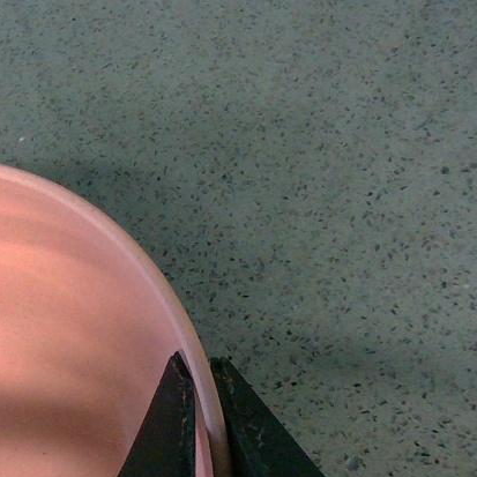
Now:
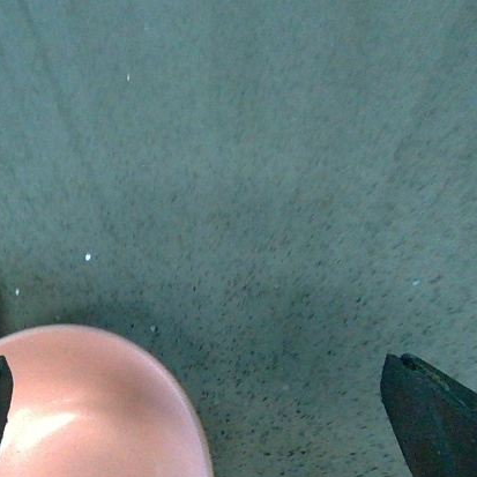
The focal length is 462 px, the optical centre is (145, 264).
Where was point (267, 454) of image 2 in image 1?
hidden
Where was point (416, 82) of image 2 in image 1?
out of view
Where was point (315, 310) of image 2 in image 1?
[320, 206]
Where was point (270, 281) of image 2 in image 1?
[261, 168]
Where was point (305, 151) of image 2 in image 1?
[313, 1]
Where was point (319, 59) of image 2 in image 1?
out of view
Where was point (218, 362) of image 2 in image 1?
[188, 273]
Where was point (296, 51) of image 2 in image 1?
out of view
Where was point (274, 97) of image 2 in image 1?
out of view
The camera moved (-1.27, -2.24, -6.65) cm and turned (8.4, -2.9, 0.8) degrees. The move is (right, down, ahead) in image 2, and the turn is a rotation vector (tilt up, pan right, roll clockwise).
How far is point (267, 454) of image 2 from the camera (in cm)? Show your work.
In image 1: hidden, so can't triangulate
Depth ≈ 21.8 cm
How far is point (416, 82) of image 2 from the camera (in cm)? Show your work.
In image 1: out of view, so can't triangulate
Depth ≈ 31.2 cm
